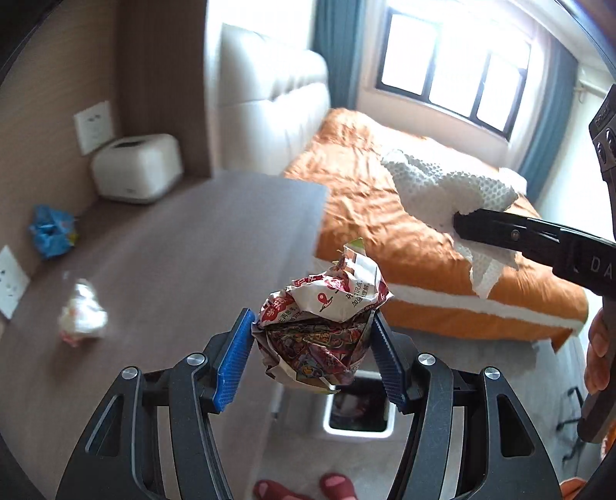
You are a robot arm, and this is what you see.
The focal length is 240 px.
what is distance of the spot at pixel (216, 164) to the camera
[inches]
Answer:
14.9 inches.
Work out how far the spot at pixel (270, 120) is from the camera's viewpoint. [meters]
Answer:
0.637 meters.
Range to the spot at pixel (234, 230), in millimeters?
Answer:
291 millimeters.
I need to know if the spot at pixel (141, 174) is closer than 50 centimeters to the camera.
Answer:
Yes.
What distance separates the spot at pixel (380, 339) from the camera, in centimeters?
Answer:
9.3 centimeters.
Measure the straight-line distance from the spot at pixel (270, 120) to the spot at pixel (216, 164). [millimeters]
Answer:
365 millimeters.
